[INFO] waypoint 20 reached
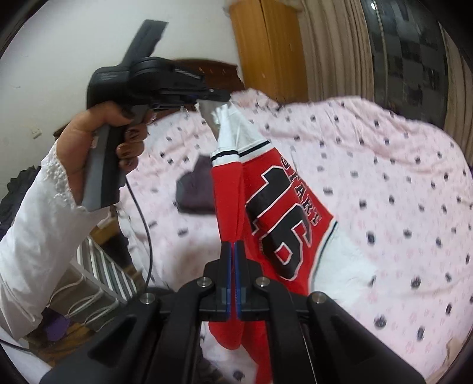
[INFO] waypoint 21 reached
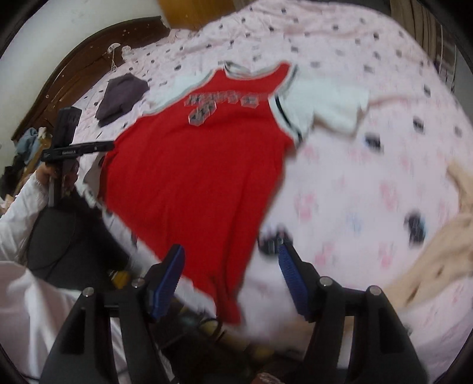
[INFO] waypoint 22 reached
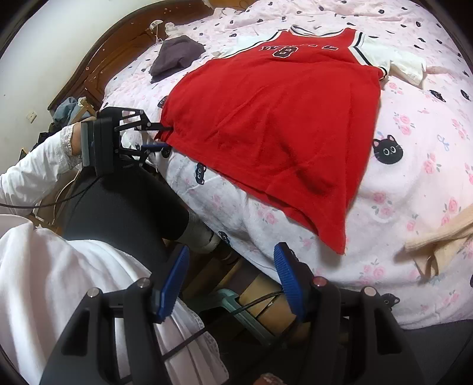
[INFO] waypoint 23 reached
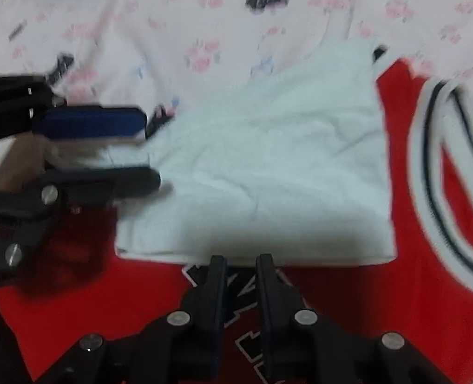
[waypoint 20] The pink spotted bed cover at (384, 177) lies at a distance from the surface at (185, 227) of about 681 millimeters.
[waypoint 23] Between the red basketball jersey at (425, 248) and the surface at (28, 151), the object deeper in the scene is the surface at (28, 151).
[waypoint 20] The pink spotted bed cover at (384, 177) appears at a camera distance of 474 millimeters.
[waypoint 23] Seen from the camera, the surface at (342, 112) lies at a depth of 134 millimeters.
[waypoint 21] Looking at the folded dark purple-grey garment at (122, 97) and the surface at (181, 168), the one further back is the folded dark purple-grey garment at (122, 97).
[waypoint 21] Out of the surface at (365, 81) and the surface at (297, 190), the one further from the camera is the surface at (365, 81).
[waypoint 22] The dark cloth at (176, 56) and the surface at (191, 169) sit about 466 millimeters from each other.
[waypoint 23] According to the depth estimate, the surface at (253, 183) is 141 millimeters from the camera.
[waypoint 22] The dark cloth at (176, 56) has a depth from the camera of 445 millimeters.
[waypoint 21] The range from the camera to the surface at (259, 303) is 158 millimeters.
